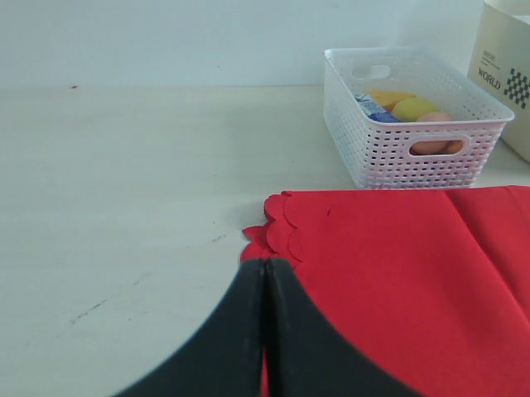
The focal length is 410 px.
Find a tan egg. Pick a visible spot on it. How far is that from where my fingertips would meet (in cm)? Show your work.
Where the fingertips would meet: at (269, 288), depth ≈ 12.0 cm
Tan egg: at (426, 148), depth ≈ 40.1 cm
Ahead = object depth − fingertip depth = 40.1 − 12.0 = 28.1 cm
Right of the fingertips ≈ 15.7 cm
Down from the fingertips ≈ -6.3 cm
Straight-line distance = √(ahead² + right² + down²) = √(28.1² + 15.7² + (-6.3)²) = 32.8 cm
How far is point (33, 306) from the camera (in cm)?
31.6
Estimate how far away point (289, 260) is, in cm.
34.6
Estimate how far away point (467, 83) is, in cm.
45.9
